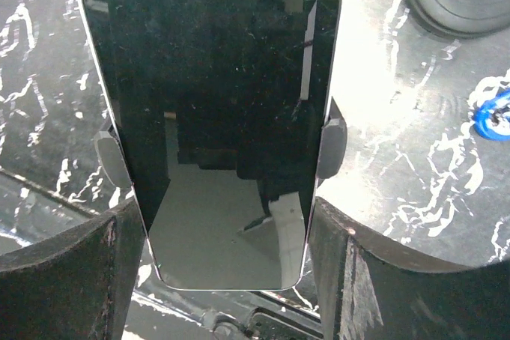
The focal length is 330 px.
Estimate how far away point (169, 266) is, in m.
0.146
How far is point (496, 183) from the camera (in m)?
0.288
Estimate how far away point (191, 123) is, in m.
0.105
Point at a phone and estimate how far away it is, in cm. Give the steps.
Pixel: (218, 132)
Edge pixels: (96, 140), (345, 126)
Size in pixels = sqrt((345 - 96)^2 + (140 - 126)^2) = 249 px
True size: about 8.3 cm
Distance = focal length * true size / size in pixels = 330 * 8.3 / 249 = 11.0 cm
